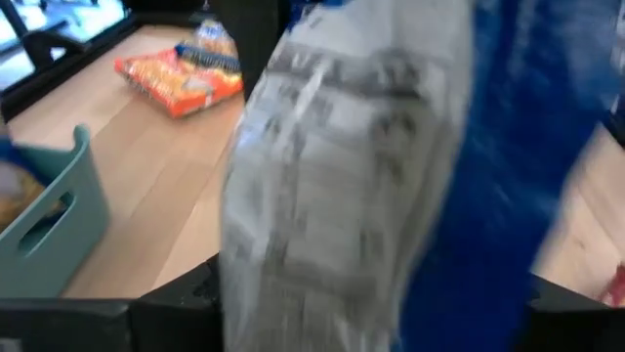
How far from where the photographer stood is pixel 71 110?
1.207ft

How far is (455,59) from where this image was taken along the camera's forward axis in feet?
0.162

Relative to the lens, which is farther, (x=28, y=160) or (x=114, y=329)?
(x=28, y=160)

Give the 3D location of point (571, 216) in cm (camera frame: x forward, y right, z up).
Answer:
(30.7, 25.1, -3.7)

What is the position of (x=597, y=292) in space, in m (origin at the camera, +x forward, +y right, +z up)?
(0.250, 0.225, -0.091)

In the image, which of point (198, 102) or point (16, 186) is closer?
point (16, 186)

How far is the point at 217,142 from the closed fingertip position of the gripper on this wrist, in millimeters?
272

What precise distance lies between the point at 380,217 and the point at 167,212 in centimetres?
26.6

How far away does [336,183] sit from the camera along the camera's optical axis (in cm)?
5.3

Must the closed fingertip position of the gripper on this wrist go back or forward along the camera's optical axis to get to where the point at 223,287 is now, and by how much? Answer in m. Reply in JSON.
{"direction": "back", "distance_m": 0.049}

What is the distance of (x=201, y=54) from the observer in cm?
41.6

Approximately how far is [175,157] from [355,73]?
1.019 ft

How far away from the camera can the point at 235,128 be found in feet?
1.205

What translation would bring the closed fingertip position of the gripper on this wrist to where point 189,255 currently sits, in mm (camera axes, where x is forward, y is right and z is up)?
(140, -109, -41)

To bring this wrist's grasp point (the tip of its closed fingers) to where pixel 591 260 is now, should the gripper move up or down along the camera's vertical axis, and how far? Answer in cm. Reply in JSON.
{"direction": "down", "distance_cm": 5.2}

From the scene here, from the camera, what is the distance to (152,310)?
4.0cm

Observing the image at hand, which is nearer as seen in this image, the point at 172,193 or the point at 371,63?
the point at 371,63

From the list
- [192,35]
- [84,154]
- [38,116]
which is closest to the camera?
[84,154]

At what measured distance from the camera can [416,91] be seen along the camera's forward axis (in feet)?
0.166

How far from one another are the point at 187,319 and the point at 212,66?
1.384ft

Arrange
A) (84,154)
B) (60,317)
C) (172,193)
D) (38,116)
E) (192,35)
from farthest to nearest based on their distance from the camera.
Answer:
1. (192,35)
2. (38,116)
3. (172,193)
4. (84,154)
5. (60,317)

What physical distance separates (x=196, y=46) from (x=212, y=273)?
1.400ft

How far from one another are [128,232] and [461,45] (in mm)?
283

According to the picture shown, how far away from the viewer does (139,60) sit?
0.399 metres

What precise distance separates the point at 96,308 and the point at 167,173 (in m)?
0.300

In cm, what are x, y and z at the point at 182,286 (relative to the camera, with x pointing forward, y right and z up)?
(6.2, -2.6, -2.1)

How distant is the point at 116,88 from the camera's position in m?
0.406
